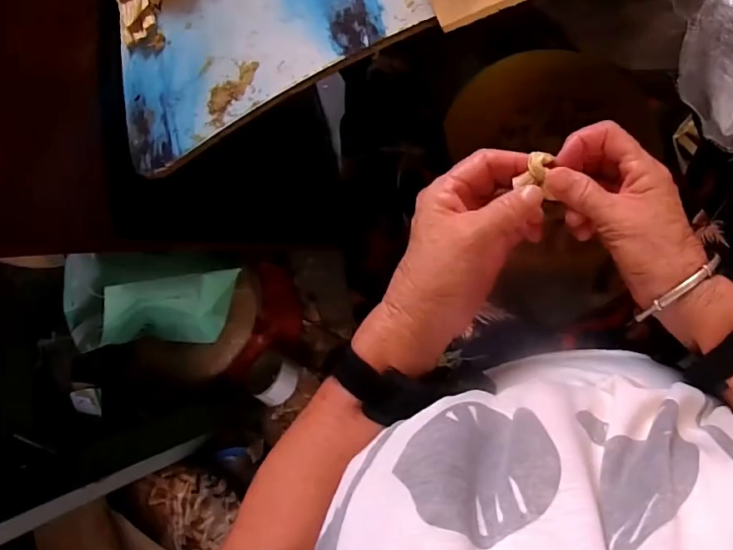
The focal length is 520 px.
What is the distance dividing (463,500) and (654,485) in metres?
0.08

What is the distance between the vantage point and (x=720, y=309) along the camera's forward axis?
247 mm

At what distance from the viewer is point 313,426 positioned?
12.23 inches

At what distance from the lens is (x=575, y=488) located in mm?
181

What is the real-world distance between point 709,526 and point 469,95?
647mm

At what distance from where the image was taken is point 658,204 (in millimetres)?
271

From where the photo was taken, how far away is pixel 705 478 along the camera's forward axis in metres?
0.17

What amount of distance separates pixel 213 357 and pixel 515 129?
0.58m

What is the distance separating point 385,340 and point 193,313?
51.8cm

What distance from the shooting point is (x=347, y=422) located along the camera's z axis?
1.003 feet

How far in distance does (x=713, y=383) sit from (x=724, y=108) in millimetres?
187

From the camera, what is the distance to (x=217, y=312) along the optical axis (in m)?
0.78

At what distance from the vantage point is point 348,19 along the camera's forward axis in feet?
1.14

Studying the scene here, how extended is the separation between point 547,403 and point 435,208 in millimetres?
137

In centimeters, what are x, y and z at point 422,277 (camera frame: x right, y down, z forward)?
(3.3, 0.2, 30.3)

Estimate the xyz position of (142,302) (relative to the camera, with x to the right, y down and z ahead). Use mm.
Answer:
(-317, 29, 671)

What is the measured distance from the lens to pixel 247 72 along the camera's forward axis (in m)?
0.38

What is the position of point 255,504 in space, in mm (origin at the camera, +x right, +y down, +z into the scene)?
(-79, 143, 308)
